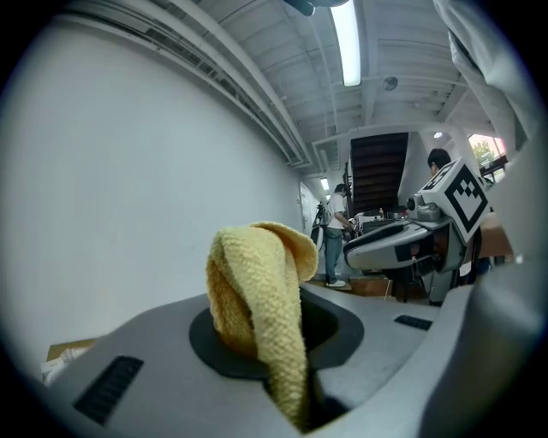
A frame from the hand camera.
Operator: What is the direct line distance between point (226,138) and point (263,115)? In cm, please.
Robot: 70.6 centimeters
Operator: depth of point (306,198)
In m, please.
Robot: 3.630 meters
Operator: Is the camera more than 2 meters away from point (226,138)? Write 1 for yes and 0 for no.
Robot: 0
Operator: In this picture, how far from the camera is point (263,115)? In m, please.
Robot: 1.427 meters
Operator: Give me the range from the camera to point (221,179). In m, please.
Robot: 1.068 meters
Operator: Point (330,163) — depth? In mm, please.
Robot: 3078 millimeters
